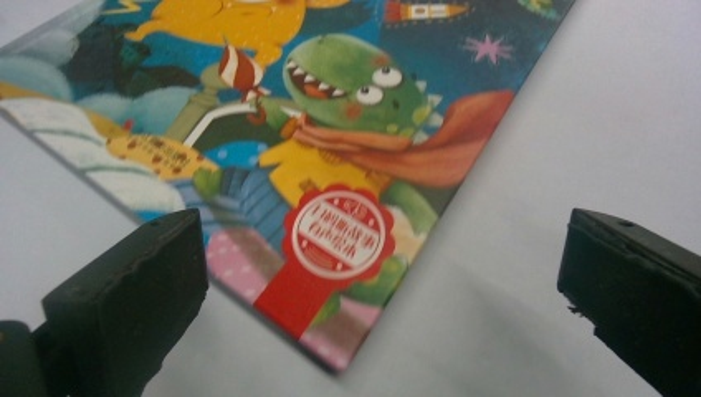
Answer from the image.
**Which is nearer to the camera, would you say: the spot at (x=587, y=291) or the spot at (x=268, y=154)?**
the spot at (x=587, y=291)

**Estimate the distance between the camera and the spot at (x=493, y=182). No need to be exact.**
136 mm

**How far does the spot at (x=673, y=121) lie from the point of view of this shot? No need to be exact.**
151 mm

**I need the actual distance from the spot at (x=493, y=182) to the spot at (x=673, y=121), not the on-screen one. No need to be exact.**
88 mm

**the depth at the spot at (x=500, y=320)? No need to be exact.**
111 mm

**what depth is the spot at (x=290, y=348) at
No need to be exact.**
108 mm

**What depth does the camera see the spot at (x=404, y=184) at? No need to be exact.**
135 mm

